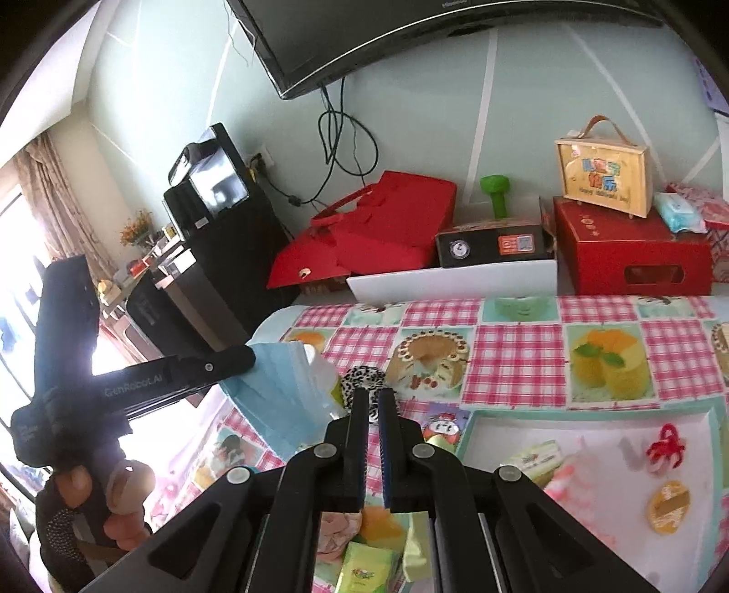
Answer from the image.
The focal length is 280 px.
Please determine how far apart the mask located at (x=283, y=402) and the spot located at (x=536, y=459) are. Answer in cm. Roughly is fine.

18

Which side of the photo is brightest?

The left side is brightest, with strong light coming through the window.

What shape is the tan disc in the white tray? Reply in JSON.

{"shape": "round"}

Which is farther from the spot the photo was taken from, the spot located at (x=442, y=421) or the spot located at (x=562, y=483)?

spot located at (x=442, y=421)

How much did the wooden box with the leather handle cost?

The photo can't show what it cost.

